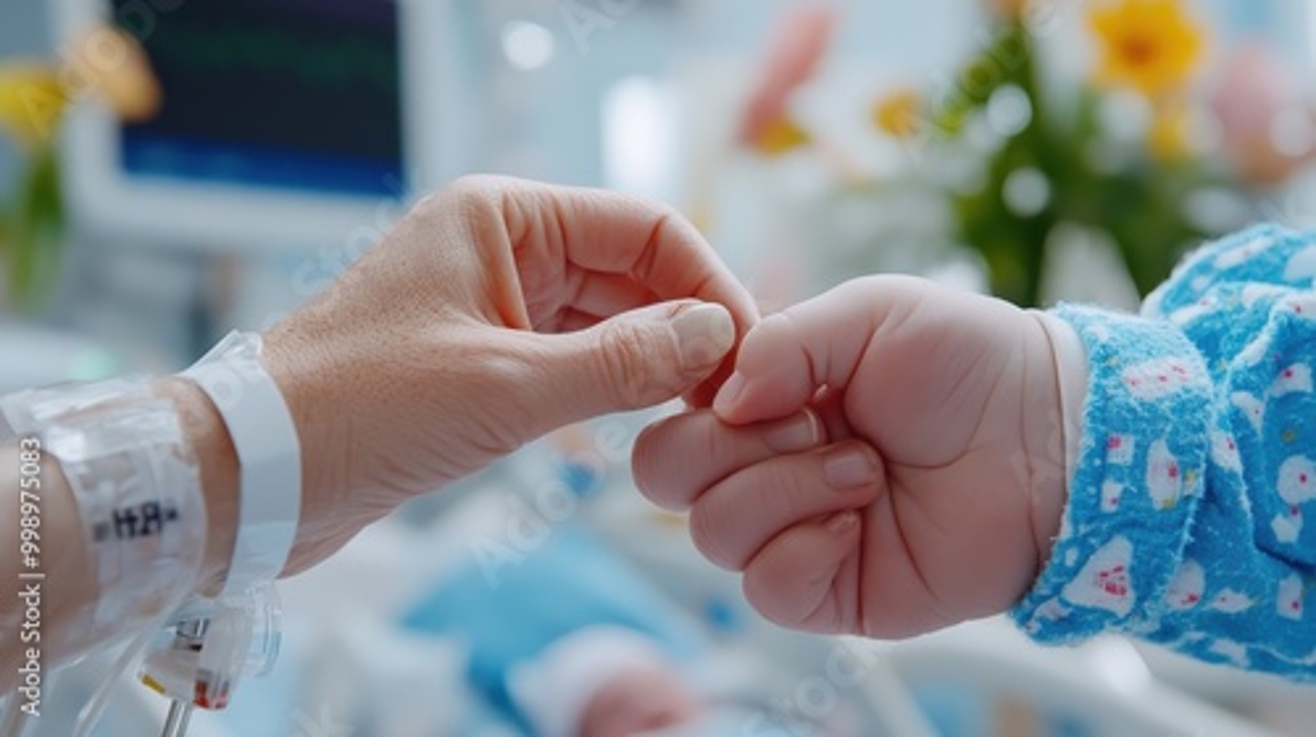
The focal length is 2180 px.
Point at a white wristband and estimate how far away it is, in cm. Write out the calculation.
Pixel: (256, 459)
Edges: (238, 332), (272, 580)
Span in pixels = √((272 − 238)² + (580 − 332)²) = 250 px
Actual span ≈ 6.2 cm
Depth = focal length × actual span / span in pixels = 2180 × 6.2 / 250 = 54.1 cm
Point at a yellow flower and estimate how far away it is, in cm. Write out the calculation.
Pixel: (117, 75)
Edges: (82, 38), (153, 114)
Span in pixels = √((153 − 82)² + (114 − 38)²) = 104 px
Actual span ≈ 5.6 cm
Depth = focal length × actual span / span in pixels = 2180 × 5.6 / 104 = 117.4 cm
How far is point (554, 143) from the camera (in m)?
1.285
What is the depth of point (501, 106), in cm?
130.3
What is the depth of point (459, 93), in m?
1.314
